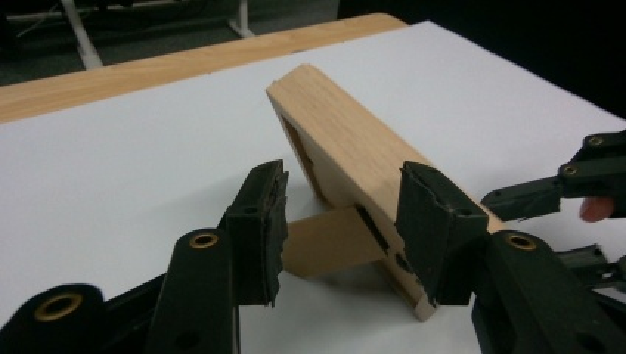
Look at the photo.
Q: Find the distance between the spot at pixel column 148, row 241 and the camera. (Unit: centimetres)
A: 21.5
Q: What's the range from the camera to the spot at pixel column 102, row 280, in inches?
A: 7.6
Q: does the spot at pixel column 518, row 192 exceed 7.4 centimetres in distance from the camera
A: yes
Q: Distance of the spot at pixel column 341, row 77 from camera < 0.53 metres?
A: yes
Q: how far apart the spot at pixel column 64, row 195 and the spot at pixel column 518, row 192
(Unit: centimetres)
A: 29.5
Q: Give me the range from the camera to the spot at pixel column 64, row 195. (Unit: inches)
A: 9.0
